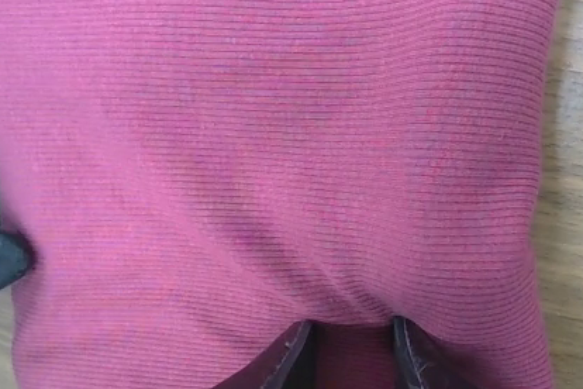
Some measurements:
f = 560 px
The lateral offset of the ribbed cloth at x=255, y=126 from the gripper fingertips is one inch to the left.
